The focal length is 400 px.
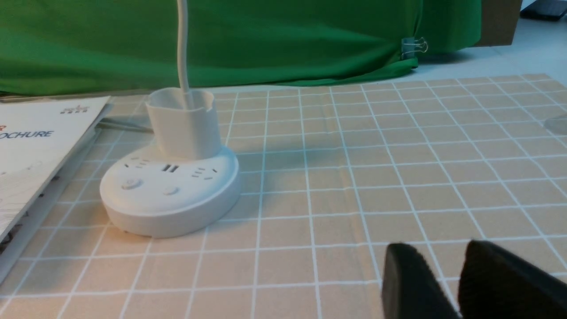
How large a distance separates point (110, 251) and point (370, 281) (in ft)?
0.72

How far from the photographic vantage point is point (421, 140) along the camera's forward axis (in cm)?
47.5

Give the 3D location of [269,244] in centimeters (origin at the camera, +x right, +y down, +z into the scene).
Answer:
(-1.2, 7.0, 34.7)

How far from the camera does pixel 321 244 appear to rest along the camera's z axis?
1.125 ft

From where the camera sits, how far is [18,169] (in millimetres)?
395

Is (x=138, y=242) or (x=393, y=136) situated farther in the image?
(x=393, y=136)

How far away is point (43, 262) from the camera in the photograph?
1.118 ft

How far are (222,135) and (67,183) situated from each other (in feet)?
0.59

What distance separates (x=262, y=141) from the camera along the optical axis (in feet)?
1.60

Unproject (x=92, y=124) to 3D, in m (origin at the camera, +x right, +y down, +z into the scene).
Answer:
(-0.221, -0.045, 0.467)

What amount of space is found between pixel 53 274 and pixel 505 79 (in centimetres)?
62.5

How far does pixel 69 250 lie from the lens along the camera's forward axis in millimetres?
352

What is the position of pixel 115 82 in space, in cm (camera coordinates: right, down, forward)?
(-26.4, -12.9, 63.6)

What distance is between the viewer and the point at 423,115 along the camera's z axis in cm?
52.4

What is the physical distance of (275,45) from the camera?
24.19 inches

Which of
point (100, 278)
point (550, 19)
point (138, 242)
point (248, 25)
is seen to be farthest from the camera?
point (550, 19)

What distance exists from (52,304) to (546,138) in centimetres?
52.4

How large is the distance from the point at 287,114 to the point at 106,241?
0.927 ft

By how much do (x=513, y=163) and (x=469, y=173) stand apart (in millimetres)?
54

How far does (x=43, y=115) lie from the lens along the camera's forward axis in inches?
19.38

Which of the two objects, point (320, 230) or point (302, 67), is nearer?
point (320, 230)

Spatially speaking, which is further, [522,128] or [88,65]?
[88,65]

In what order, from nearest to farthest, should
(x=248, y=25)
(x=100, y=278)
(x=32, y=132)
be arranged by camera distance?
(x=100, y=278) → (x=32, y=132) → (x=248, y=25)
